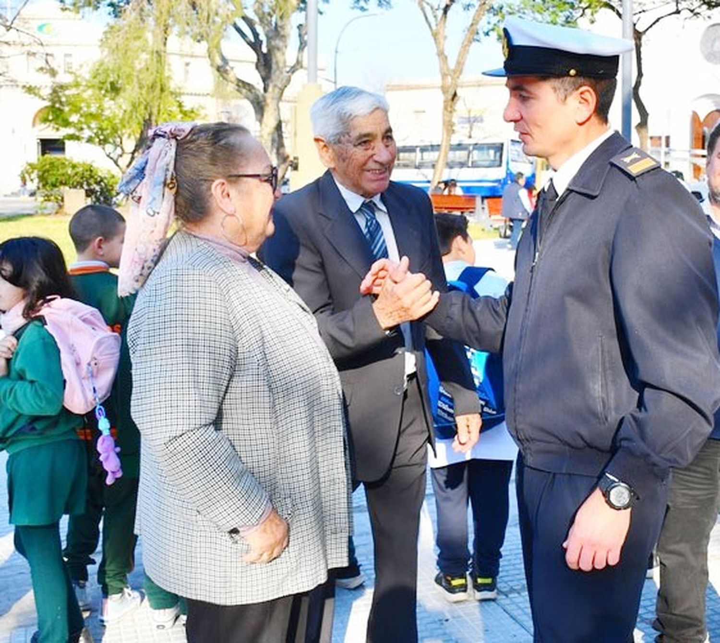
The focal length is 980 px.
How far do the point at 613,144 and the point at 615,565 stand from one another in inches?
39.6

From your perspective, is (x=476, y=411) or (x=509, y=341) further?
(x=476, y=411)

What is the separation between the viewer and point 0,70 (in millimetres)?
34531

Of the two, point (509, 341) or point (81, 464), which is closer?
point (509, 341)

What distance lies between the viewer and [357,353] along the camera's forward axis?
10.1 ft

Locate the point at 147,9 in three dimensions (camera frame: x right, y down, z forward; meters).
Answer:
(-5.11, -7.52, 23.62)

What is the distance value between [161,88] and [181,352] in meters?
24.2

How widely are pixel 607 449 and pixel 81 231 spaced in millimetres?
2761

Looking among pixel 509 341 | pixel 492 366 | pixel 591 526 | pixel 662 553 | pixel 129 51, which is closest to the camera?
pixel 591 526

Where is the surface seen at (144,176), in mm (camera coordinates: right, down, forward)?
(-544, -366, 2473)

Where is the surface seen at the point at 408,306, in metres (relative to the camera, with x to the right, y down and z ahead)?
(0.14, -0.04, 2.89)

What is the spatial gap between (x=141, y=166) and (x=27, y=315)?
3.79 ft

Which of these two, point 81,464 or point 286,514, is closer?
point 286,514

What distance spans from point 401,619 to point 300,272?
4.11 ft

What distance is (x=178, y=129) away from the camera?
247 cm

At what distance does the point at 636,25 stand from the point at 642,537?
75.8 feet

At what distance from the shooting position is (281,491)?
2.42 meters

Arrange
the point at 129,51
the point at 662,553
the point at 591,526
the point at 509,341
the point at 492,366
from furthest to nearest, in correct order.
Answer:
1. the point at 129,51
2. the point at 492,366
3. the point at 662,553
4. the point at 509,341
5. the point at 591,526

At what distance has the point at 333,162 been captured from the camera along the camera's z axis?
342 cm

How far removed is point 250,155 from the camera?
8.06 feet

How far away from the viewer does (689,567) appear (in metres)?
3.38

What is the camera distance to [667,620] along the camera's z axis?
135 inches

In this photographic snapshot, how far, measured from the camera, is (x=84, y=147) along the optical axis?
68938mm
